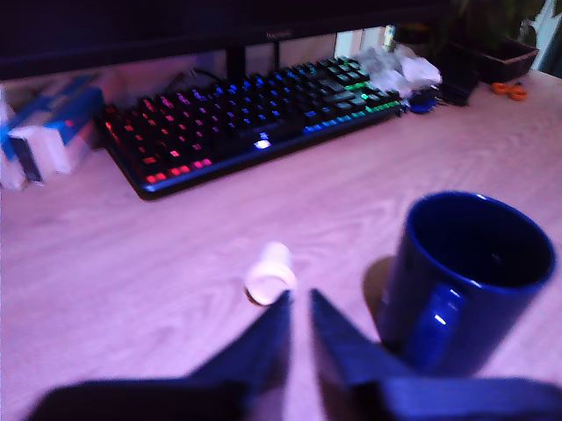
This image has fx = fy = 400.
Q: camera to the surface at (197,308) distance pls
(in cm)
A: Looks like 29.3 cm.
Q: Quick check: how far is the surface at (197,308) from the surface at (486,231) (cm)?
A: Looks like 20.9 cm.
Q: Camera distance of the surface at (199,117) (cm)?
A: I'd estimate 42.6 cm.
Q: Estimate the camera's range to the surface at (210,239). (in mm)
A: The camera is 348 mm from the surface at (210,239).
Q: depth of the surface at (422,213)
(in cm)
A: About 25.7 cm from the camera.
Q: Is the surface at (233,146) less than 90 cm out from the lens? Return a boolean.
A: True
